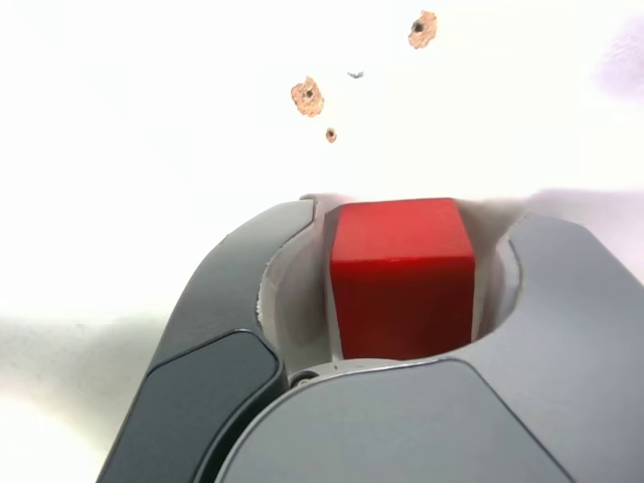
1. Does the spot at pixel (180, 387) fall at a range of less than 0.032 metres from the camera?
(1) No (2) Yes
(1) No
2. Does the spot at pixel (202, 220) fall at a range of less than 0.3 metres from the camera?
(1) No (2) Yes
(2) Yes
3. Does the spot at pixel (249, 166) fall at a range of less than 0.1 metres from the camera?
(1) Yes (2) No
(2) No
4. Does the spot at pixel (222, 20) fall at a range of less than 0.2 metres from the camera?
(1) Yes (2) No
(1) Yes
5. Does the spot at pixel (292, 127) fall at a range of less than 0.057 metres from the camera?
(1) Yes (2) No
(2) No
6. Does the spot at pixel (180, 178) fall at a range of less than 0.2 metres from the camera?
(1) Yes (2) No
(1) Yes
